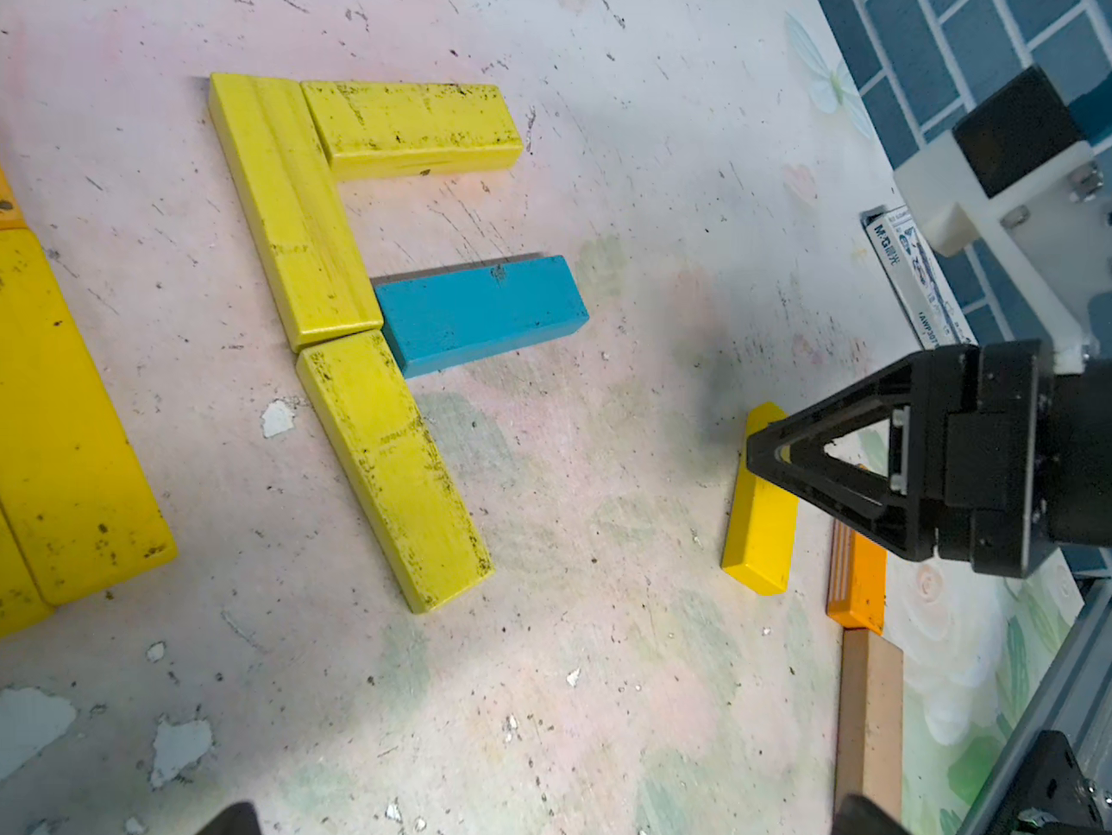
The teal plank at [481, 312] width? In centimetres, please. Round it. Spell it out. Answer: Four centimetres
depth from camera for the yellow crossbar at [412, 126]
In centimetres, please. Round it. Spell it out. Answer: Twenty-three centimetres
